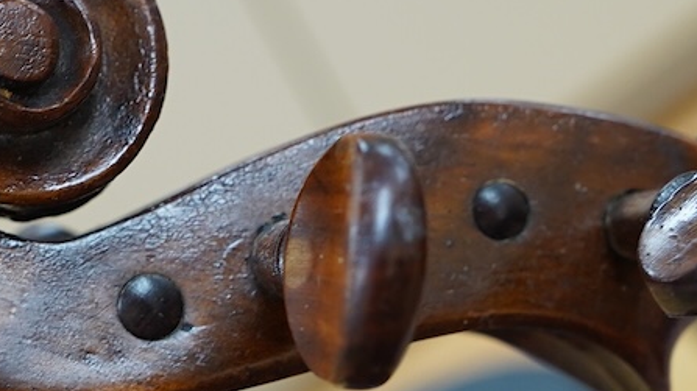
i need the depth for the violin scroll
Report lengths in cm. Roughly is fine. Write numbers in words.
twenty-six centimetres
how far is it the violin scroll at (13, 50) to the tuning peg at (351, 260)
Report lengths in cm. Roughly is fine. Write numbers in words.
five centimetres
